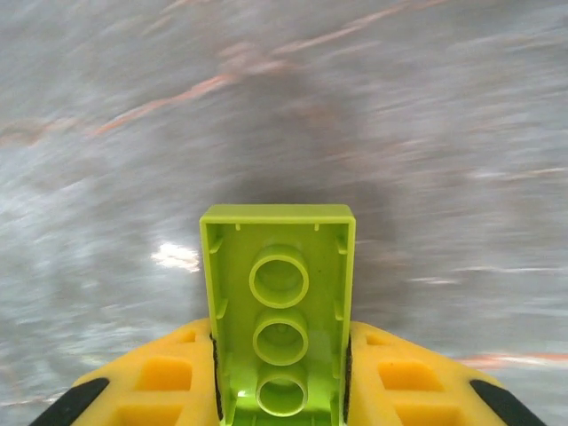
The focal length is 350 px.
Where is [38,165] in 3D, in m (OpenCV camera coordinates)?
(-0.066, -0.012, 0.091)

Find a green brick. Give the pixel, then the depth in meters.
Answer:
[279, 311], 0.085 meters

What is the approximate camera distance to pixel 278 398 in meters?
0.09

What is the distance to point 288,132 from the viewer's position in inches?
3.38

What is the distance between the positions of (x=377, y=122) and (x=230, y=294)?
0.182ft

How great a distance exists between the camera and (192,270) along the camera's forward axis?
0.10 m

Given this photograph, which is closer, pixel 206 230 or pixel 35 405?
pixel 206 230

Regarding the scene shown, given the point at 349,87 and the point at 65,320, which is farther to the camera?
the point at 65,320

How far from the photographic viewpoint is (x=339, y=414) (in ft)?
0.28

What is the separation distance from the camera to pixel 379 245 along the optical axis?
93 millimetres

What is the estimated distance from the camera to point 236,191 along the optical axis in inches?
3.56

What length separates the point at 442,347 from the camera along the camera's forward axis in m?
0.10

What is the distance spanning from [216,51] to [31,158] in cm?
5.7

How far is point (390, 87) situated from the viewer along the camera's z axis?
0.268 ft

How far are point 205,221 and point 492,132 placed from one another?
2.80 inches

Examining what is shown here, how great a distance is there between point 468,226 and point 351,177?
0.03 meters

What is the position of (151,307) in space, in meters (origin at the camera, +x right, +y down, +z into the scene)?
(-0.040, 0.029, 0.102)
